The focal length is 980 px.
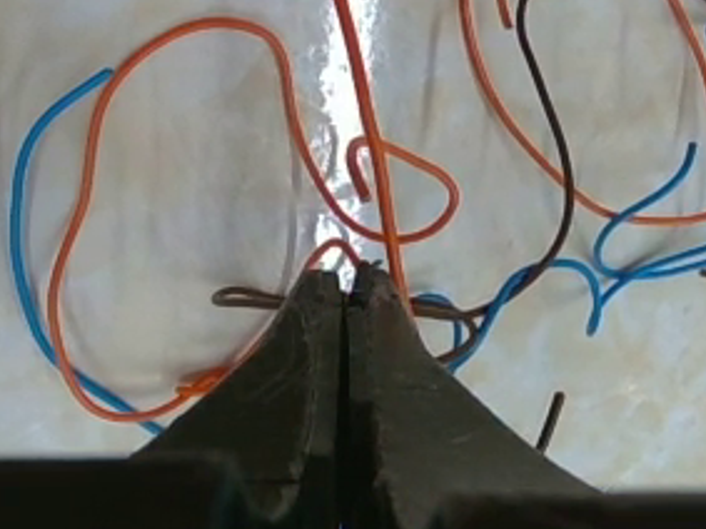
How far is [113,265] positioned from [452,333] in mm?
86

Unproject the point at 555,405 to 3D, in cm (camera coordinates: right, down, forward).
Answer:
(5.4, 3.7, 26.5)

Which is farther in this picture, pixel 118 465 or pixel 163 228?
pixel 163 228

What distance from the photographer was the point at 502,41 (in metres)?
0.225

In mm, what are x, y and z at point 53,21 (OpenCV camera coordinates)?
(-58, -47, 186)

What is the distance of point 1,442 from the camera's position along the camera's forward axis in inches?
8.26

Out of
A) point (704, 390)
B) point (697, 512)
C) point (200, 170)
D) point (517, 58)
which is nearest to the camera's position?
point (697, 512)

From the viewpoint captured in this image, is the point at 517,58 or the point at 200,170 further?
the point at 517,58

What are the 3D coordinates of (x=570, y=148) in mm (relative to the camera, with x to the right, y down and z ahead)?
(54, -29, 242)

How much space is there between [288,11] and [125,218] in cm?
5.5

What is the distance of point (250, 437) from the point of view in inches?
3.37

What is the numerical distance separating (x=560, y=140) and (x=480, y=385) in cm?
6.6

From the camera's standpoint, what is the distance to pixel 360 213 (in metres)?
0.225

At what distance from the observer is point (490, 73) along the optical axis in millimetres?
226

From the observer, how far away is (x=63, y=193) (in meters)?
0.197

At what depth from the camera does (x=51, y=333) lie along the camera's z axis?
0.206 m

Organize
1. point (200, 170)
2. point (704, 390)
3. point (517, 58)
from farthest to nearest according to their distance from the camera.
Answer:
point (704, 390) → point (517, 58) → point (200, 170)

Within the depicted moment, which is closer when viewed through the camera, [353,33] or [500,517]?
[500,517]

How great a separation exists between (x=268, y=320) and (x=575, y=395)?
3.65 inches

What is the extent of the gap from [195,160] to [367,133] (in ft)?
0.131

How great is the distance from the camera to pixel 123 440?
22.0cm

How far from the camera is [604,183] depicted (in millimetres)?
249

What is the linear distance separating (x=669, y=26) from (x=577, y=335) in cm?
8.4
